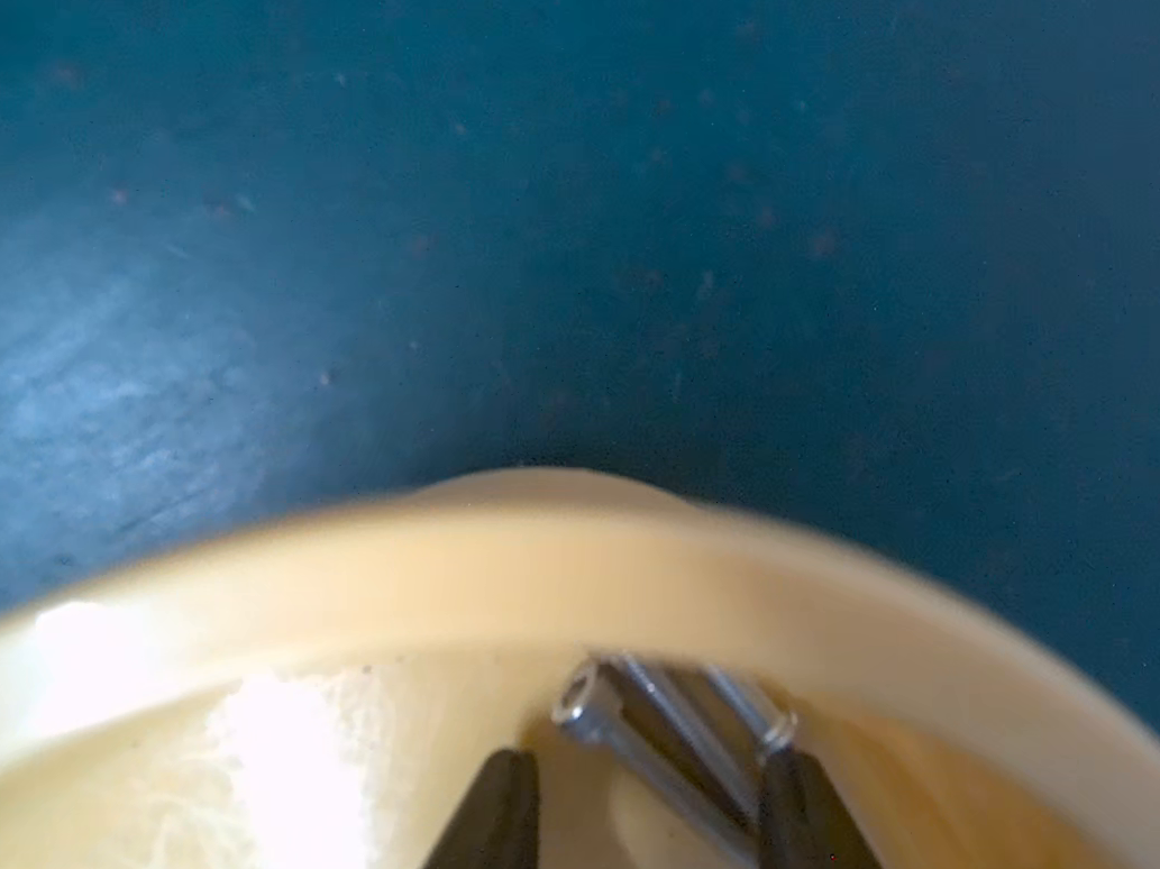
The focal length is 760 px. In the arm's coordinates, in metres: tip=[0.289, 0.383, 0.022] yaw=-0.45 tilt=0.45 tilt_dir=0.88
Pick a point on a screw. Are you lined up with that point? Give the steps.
Screw: at (591, 706)
Where the gripper would land: (615, 790)
Gap right in the picture ≈ -0.003 m
Gap up in the picture ≈ 0.012 m
Picture right, in the arm's axes = (cos(yaw), sin(yaw)) = (cos(-0.45), sin(-0.45)) = (0.900, -0.435)
Picture up, in the arm's axes = (-sin(yaw), cos(yaw)) = (0.435, 0.900)
Move = gap right · picture right + gap up · picture up = -0.003 · (0.900, -0.435) + 0.012 · (0.435, 0.900) = (0.003, 0.012) m
Target = tip + move = (0.289, 0.383) + (0.003, 0.012) = (0.292, 0.395) m
Length of the move = √(0.003² + 0.012²) = 0.012 m
Lined up (within 0.02 m)? 0.012 < 0.02, so yes
